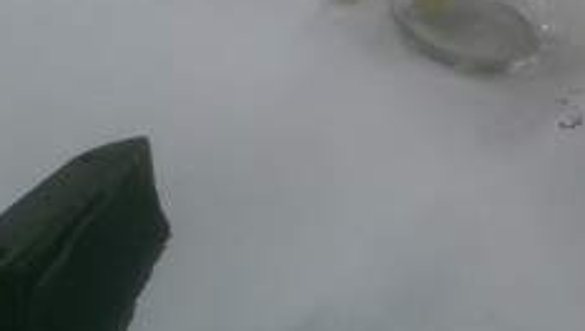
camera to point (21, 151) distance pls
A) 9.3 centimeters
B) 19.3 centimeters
B) 19.3 centimeters
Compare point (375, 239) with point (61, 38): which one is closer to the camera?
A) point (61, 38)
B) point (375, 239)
B) point (375, 239)
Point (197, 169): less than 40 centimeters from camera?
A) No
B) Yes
B) Yes
